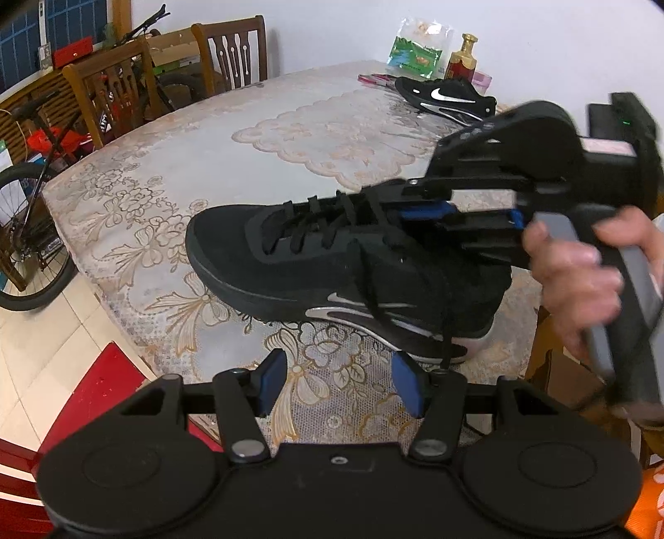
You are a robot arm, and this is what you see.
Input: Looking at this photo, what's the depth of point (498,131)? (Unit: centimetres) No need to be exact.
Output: 13 cm
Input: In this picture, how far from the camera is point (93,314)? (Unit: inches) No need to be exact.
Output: 39 in
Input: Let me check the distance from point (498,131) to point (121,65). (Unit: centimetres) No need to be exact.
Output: 132 cm
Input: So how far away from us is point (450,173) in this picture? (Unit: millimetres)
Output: 163 mm
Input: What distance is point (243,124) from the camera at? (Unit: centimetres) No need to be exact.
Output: 52 cm
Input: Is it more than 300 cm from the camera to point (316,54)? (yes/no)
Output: no
